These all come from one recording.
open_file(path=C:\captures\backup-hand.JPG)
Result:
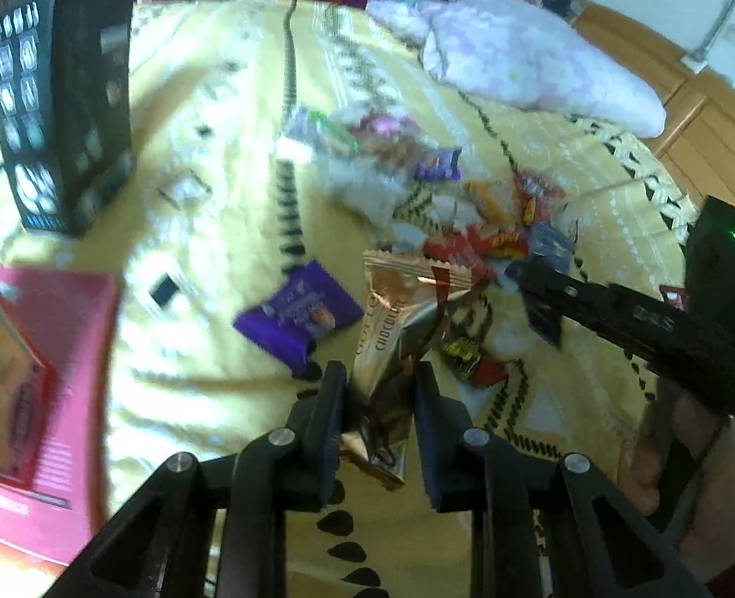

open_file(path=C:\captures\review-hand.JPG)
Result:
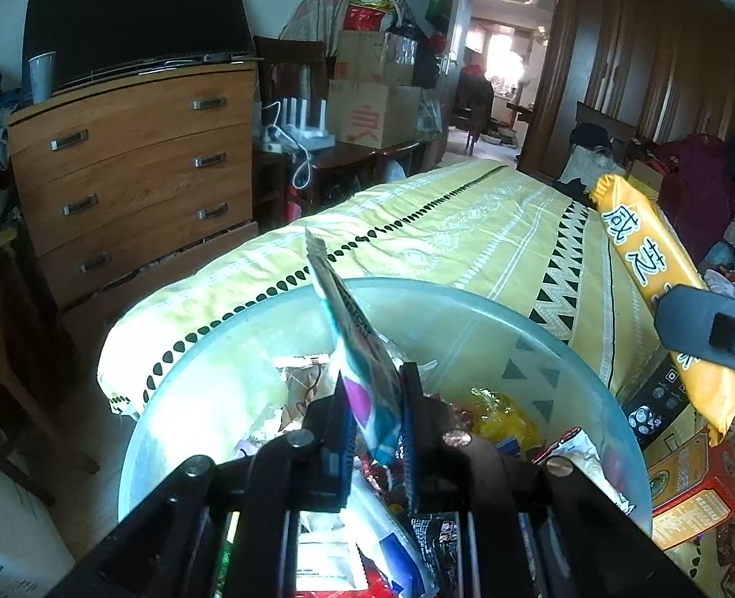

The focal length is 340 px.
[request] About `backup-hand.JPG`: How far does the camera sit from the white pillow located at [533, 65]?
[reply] 553 mm
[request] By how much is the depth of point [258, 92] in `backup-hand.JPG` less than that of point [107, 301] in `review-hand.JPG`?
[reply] 422 mm
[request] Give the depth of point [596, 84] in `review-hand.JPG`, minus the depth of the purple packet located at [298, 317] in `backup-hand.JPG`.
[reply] 1126 mm
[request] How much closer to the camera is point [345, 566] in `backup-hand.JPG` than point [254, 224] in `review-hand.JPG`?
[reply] 1030 mm
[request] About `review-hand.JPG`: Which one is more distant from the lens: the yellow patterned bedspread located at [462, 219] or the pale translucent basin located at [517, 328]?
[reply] The yellow patterned bedspread
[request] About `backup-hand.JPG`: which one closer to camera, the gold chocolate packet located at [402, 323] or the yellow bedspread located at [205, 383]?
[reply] The gold chocolate packet
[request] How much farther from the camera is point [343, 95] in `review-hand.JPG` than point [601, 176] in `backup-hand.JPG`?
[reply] 905 mm
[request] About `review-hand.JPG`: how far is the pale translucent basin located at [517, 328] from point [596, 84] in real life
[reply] 2076 mm
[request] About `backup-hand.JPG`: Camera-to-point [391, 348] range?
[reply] 102 mm
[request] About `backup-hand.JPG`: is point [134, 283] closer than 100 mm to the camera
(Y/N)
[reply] N
